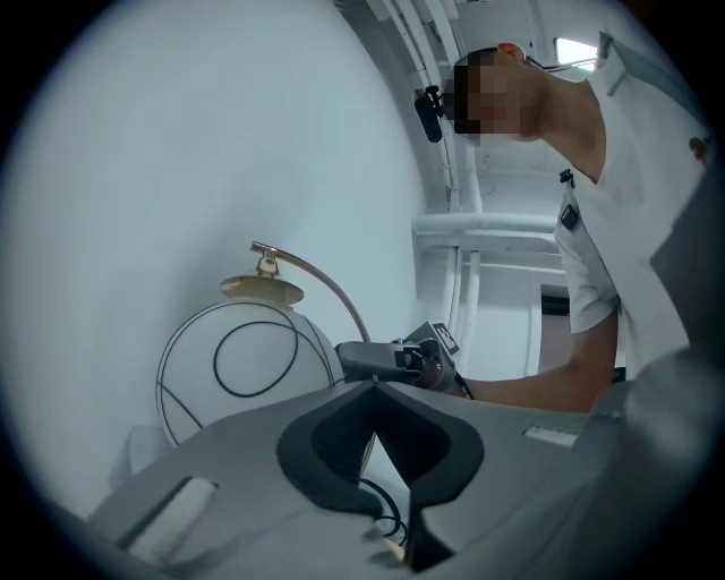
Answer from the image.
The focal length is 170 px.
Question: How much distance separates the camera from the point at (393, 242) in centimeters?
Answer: 103.9 cm

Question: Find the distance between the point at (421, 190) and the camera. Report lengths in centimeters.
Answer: 151.7 cm

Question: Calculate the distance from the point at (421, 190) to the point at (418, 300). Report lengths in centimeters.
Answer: 109.0 cm

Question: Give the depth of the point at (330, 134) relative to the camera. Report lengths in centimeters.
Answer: 50.6 cm

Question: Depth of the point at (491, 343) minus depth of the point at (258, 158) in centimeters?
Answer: 84.3 cm

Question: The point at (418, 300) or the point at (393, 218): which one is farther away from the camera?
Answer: the point at (418, 300)

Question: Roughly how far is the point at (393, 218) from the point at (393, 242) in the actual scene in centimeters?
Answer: 15.8 cm

